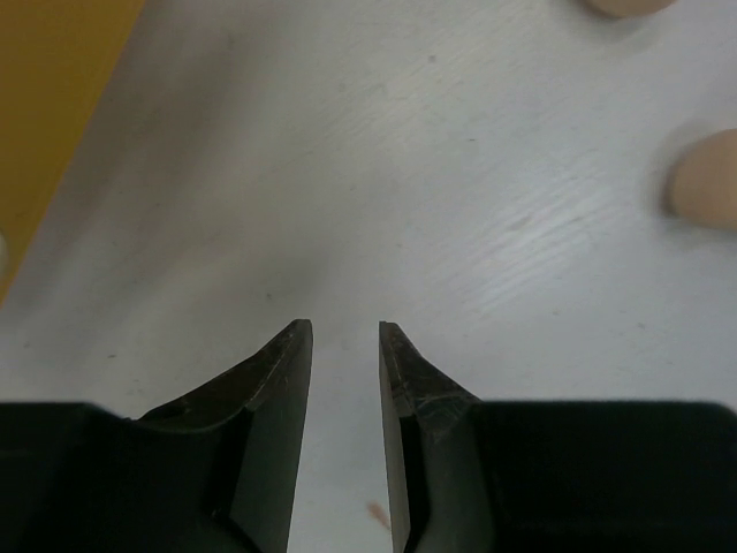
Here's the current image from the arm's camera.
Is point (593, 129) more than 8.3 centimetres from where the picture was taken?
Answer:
yes
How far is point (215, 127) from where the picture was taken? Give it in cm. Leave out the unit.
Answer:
20.4
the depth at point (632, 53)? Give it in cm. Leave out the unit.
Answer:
18.0
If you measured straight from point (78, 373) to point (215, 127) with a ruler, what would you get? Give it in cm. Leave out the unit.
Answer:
15.6
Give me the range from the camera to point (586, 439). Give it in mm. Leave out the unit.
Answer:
32
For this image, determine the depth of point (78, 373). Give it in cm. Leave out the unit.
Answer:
24.6
